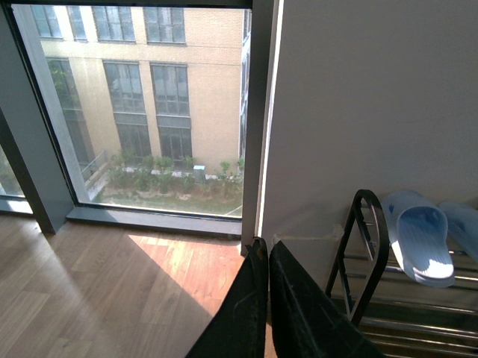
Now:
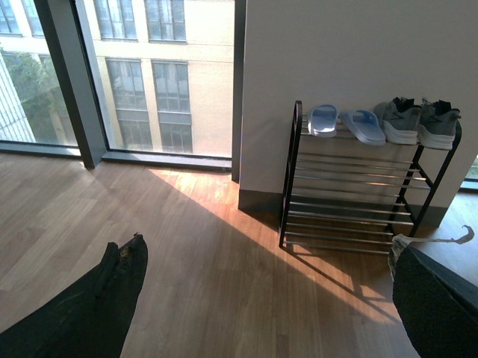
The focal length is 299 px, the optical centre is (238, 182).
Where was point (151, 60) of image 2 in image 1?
[150, 62]
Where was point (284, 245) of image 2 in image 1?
hidden
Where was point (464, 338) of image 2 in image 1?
on the gripper
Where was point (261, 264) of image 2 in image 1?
hidden
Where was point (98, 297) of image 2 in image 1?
on the gripper
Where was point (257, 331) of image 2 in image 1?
hidden
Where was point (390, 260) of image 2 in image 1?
on the gripper
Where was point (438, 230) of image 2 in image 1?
hidden
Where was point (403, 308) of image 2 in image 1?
on the gripper
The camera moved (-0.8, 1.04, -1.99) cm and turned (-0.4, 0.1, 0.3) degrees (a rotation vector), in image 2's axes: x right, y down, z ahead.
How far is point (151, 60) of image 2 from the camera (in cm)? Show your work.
Match in image 1: (150, 62)
Lens distortion: small
Corrected for the turn = (150, 62) rotated by (0.4, -0.1, -0.3) degrees = (149, 60)
Shift in x = 149 - 151 = -2 px, too small to triangulate
Depth by eye ≈ 143.5 cm
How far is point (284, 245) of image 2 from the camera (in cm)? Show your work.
Match in image 1: hidden, so can't triangulate
Depth by eye ≈ 112.9 cm
